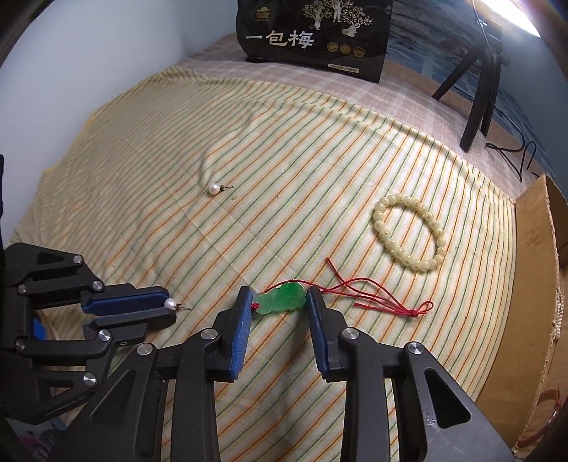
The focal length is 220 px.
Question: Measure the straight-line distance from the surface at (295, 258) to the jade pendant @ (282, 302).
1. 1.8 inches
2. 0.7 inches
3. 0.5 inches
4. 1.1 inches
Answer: 4

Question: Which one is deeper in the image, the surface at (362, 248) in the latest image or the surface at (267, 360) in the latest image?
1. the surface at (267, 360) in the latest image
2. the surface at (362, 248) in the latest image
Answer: 2

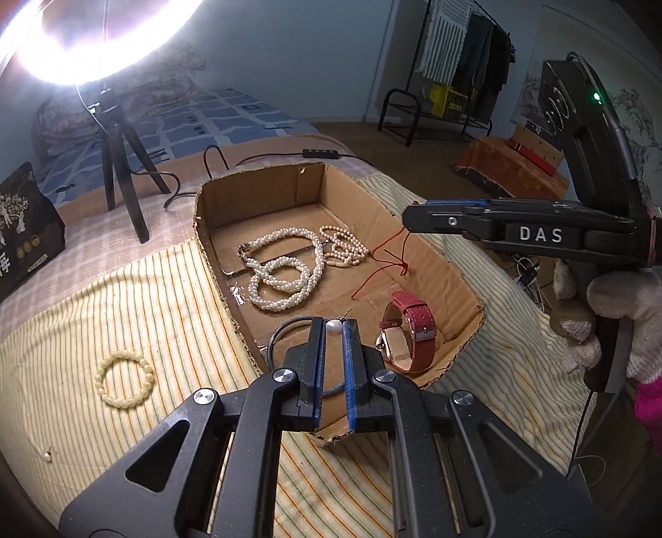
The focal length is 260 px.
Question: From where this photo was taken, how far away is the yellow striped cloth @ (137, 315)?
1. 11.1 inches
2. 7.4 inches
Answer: 2

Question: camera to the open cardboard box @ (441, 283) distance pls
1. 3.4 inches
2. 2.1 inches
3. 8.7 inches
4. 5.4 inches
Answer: 3

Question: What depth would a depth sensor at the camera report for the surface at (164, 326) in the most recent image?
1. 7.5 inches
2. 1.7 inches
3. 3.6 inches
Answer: 1

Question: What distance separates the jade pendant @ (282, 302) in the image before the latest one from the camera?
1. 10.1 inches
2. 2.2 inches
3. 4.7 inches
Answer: 3

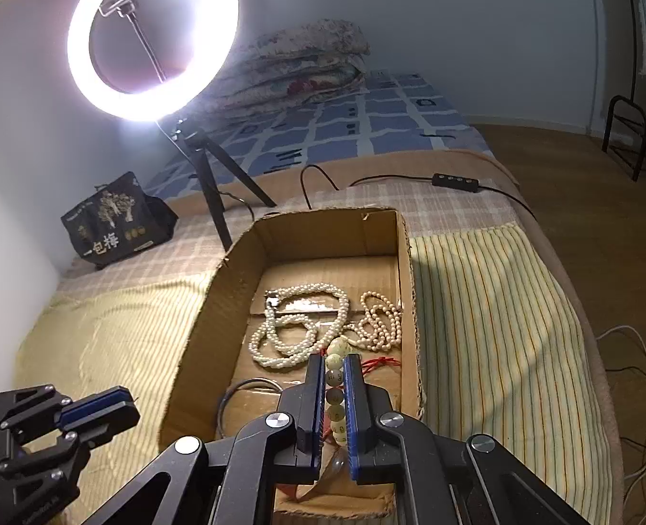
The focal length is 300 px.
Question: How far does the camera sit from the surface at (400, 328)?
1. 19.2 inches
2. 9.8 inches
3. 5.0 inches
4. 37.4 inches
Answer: 2

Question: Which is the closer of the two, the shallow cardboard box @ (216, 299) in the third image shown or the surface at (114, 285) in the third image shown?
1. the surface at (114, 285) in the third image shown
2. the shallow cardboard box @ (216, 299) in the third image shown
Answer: 2

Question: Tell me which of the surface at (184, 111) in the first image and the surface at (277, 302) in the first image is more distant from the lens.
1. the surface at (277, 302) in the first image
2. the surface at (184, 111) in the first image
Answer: 2

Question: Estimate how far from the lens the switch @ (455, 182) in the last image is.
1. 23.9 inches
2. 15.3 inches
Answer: 2

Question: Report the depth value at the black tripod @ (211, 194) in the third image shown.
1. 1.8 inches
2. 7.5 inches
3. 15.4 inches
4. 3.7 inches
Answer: 3

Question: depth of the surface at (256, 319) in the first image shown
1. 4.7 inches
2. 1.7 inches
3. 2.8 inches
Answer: 1

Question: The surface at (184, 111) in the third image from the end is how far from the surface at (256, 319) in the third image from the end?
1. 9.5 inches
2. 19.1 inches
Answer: 1

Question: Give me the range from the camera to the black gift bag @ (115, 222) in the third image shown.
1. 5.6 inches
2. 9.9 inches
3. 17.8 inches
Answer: 3

